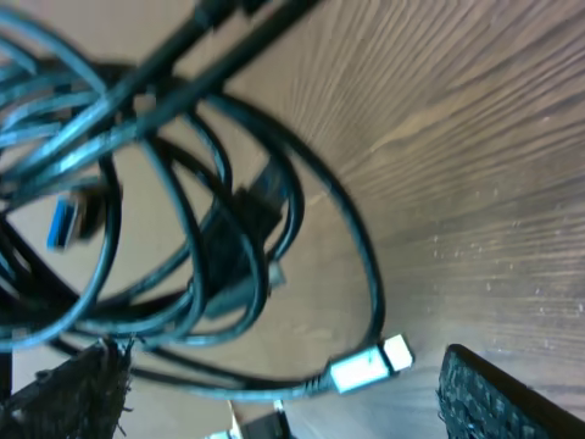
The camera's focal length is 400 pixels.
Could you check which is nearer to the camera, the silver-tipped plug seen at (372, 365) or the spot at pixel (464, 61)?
silver-tipped plug seen at (372, 365)
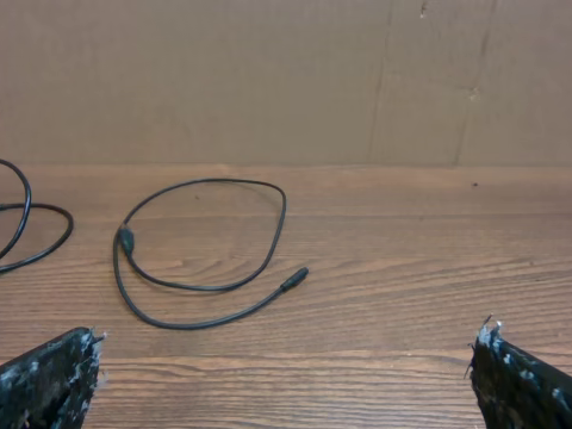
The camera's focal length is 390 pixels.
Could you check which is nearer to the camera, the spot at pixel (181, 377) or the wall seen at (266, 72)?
spot at pixel (181, 377)
